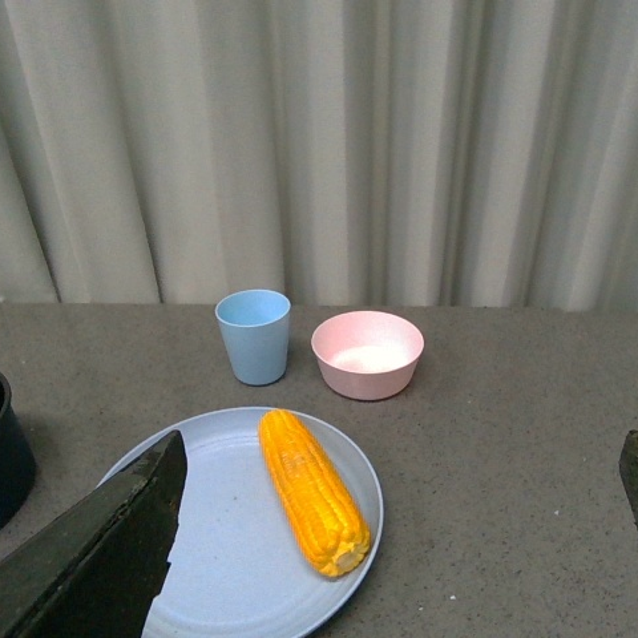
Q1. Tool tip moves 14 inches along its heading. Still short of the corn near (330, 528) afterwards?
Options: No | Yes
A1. No

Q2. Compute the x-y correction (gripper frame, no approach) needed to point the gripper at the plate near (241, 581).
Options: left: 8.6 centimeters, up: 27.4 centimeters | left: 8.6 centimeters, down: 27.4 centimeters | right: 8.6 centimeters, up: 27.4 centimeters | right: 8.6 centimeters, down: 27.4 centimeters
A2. left: 8.6 centimeters, down: 27.4 centimeters

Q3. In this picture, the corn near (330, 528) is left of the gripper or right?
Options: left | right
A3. left

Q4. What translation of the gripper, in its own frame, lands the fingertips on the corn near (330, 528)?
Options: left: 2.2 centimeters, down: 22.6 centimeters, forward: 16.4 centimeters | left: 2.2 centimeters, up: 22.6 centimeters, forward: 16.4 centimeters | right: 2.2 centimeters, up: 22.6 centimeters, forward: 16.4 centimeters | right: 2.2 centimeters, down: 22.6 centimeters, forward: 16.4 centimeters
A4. left: 2.2 centimeters, down: 22.6 centimeters, forward: 16.4 centimeters

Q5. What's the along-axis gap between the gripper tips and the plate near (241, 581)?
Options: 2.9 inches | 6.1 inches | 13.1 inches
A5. 6.1 inches

